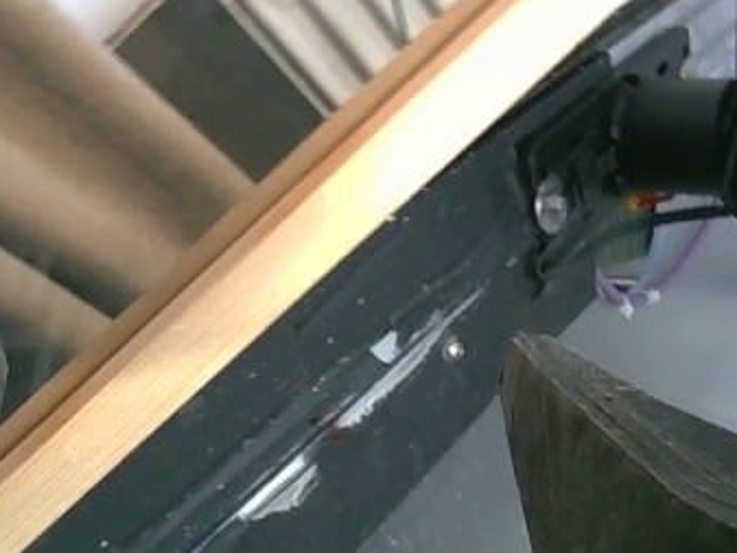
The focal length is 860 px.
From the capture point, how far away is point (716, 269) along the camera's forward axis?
0.65 m

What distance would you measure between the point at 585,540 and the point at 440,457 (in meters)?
0.30

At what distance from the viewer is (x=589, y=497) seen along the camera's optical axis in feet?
0.36

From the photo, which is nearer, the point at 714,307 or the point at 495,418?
the point at 495,418

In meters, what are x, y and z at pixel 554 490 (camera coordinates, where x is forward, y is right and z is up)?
(0.124, 0.026, -0.030)

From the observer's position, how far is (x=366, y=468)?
36.3cm

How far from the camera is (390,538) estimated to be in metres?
0.38

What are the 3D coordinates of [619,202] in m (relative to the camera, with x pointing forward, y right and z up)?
(0.494, 0.140, 0.042)

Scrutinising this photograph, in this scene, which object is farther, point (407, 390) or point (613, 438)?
point (407, 390)

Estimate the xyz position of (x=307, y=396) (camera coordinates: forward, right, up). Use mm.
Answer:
(331, -24, -46)

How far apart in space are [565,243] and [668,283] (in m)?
0.16

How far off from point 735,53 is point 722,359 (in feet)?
0.76

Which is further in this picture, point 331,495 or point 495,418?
point 495,418

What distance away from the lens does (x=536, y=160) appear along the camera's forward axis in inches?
16.78

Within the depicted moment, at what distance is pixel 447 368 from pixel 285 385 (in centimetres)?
10.1

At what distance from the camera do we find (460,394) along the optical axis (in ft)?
1.34

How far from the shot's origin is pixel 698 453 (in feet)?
0.30

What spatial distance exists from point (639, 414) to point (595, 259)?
406mm

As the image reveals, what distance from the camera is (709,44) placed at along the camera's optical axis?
1.934 ft

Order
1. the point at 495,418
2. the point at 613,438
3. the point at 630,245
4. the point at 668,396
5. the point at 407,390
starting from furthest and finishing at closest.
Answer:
the point at 668,396, the point at 630,245, the point at 495,418, the point at 407,390, the point at 613,438

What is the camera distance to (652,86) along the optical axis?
46.7cm

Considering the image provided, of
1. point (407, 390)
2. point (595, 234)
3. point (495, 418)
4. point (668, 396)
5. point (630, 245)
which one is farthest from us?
point (668, 396)

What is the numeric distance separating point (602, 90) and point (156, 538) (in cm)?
32.7
